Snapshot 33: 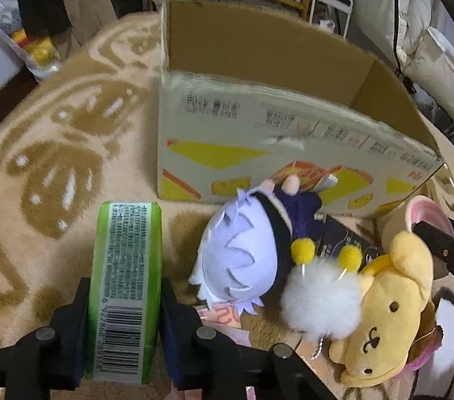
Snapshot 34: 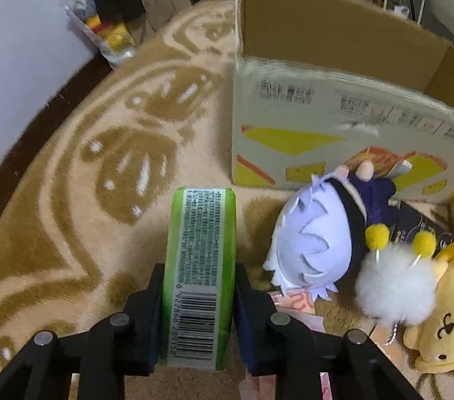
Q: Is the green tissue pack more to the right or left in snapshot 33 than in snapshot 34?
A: left
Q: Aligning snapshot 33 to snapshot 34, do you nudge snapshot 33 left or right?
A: right
